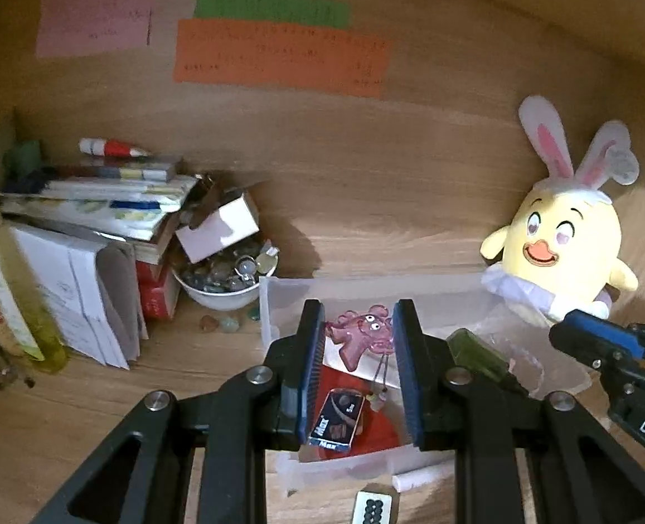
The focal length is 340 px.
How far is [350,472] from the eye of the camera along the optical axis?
20.5cm

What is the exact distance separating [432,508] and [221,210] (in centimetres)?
30.2

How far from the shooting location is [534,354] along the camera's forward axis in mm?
283

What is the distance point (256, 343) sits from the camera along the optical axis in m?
0.325

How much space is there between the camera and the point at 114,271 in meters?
0.234

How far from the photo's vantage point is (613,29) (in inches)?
7.01

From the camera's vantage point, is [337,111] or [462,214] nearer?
[337,111]

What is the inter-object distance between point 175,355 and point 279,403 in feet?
0.856

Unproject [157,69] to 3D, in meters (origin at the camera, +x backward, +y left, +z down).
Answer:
(-0.264, 0.165, -0.178)

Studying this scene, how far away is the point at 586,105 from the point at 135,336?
1.939ft

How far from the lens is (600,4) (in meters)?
0.140

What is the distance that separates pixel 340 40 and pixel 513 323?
338 mm

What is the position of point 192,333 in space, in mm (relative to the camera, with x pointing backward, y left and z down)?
(-320, 130, 73)

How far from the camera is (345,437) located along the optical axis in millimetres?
204

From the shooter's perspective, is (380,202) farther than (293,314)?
Yes

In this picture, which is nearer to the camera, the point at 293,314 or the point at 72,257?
the point at 72,257

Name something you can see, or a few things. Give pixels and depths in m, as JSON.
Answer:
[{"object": "dark green bottle", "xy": [475, 358], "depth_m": 0.250}, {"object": "flat pink cartoon charm", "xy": [361, 333], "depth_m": 0.128}, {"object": "small blue box", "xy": [337, 419], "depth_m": 0.219}]

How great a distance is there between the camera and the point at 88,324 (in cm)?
23.2
